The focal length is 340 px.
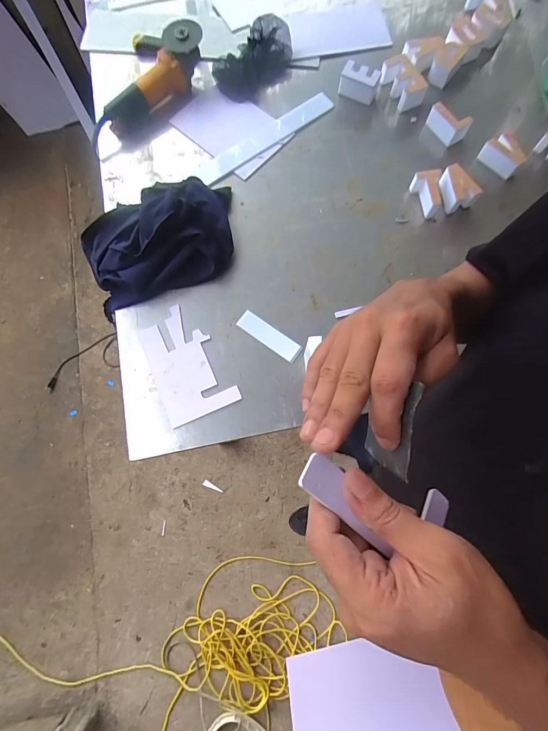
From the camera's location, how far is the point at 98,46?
975 mm

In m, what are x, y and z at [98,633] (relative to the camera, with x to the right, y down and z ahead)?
(-0.656, 1.000, 1.251)

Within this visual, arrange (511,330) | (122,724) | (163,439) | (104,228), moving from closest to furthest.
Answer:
(511,330), (163,439), (104,228), (122,724)

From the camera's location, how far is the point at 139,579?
129.1 cm

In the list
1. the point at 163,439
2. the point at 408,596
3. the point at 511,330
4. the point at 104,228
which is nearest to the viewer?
the point at 408,596

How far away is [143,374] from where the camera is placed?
0.67 m

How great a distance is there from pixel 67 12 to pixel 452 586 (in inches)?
97.83

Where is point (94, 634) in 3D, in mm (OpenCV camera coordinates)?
(-672, 1002, 1252)

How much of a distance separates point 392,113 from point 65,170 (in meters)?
1.92

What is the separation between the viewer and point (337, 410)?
0.653ft

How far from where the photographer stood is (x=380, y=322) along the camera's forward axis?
0.22 m

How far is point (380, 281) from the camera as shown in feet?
2.33

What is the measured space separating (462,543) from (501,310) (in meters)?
0.24

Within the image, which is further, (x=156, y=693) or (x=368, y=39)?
(x=156, y=693)

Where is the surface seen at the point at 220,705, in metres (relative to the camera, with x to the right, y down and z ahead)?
(-0.190, 1.207, 1.192)

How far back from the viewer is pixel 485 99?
0.89 meters

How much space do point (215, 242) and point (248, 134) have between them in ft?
1.17

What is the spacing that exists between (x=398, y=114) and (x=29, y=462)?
177.1cm

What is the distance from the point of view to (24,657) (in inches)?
49.15

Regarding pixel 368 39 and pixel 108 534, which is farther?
pixel 108 534

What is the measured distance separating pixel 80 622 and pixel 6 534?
460 mm

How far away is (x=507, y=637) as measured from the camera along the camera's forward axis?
0.17 m

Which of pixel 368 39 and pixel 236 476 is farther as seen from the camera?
pixel 236 476
